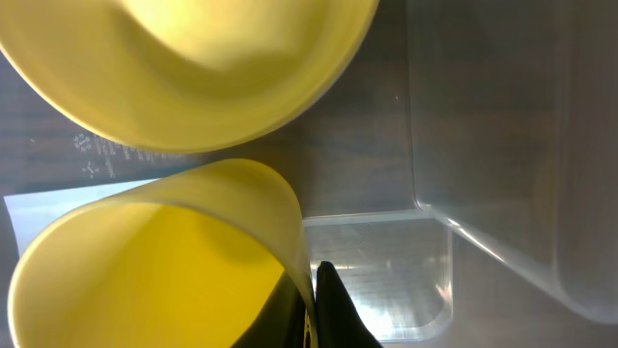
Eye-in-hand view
<question>How much distance separates the camera from the spot at (x=525, y=300), in centimeters?</question>
<answer>around 16.4 cm</answer>
<question>From where this photo was taken, how far away is the spot at (x=196, y=126), in centimeters?</question>
<answer>around 10.8 cm</answer>
<question>How far away from the viewer does the spot at (x=586, y=243) sit, in centimeters?</question>
<answer>around 15.6 cm</answer>
<question>Tell me which of the spot at (x=185, y=61) and the spot at (x=386, y=272) is more distant from the lens.</question>
<answer>the spot at (x=386, y=272)</answer>
<question>Looking at this photo, what's the depth of the spot at (x=590, y=213), in centimeters?</question>
<answer>around 15.3 cm</answer>
<question>Looking at this photo, what's the depth of the spot at (x=170, y=113), in centimeters?</question>
<answer>around 11.4 cm</answer>
